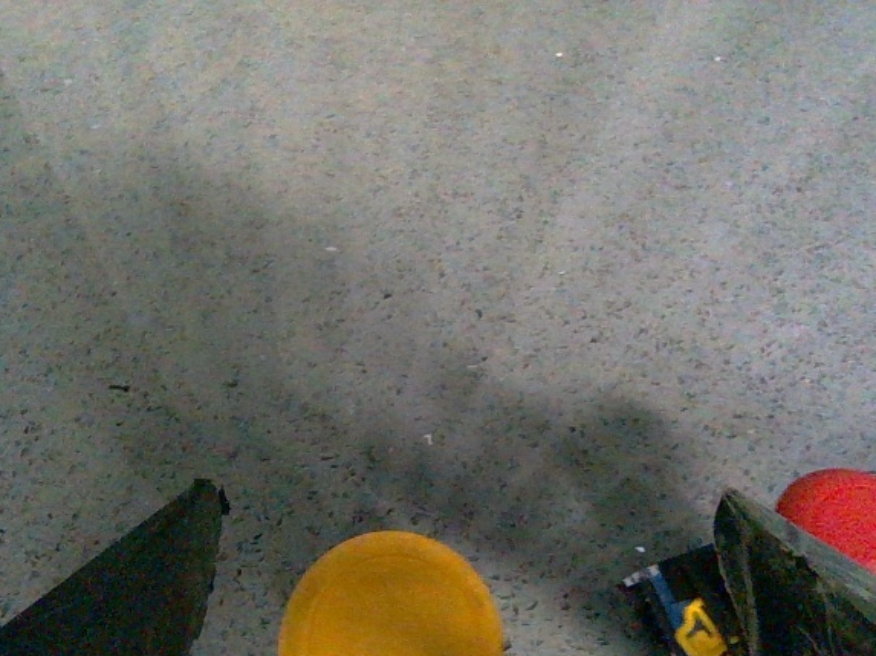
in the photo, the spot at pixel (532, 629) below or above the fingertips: below
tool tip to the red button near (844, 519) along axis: 0.4 in
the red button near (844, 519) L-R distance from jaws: right: 3.0 in
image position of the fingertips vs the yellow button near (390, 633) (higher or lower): higher
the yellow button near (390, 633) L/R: left
